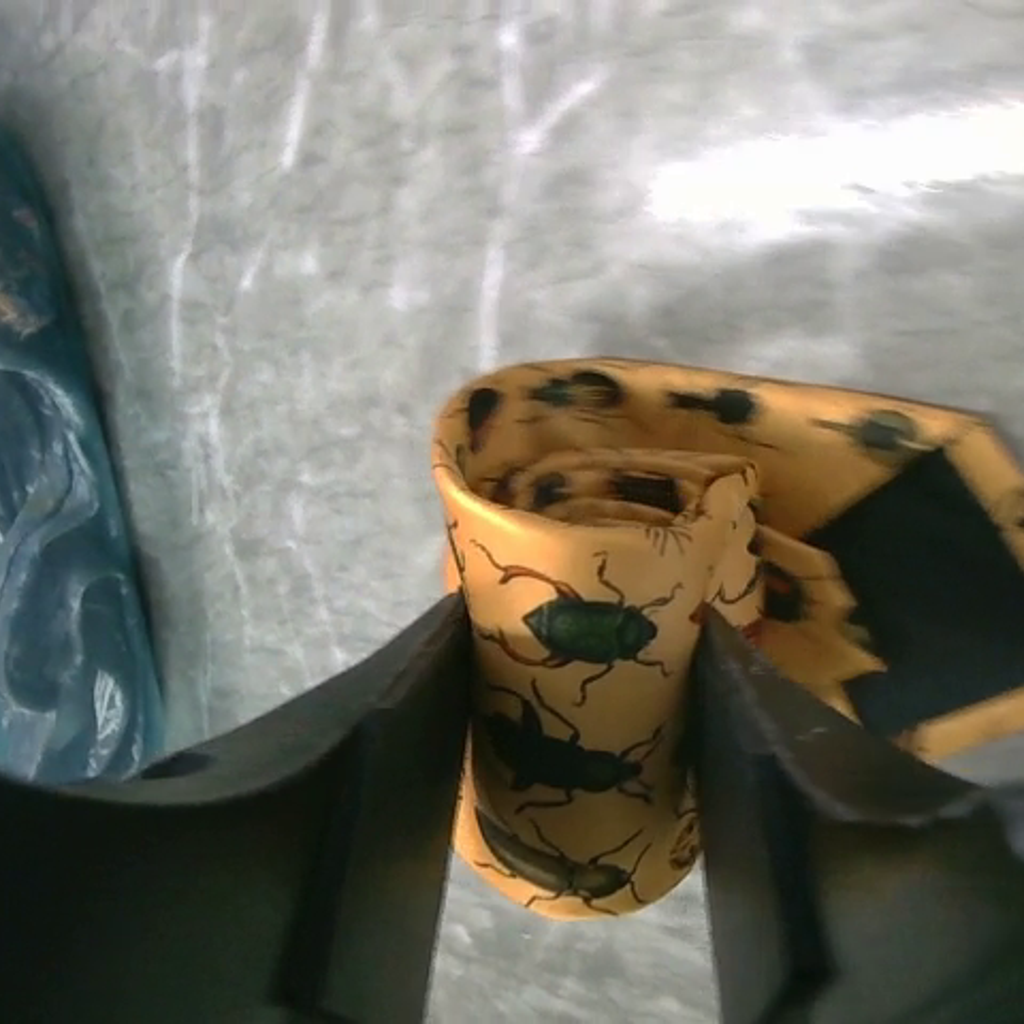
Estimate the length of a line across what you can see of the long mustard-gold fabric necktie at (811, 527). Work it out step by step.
Physical size ≈ 10.0 cm
Edge pixels: (474, 681), (1001, 442)
Size in the image = √((1001 - 474)² + (681 - 442)²) = 579 px
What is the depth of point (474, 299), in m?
0.21
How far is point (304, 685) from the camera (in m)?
0.31
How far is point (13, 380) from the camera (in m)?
0.31
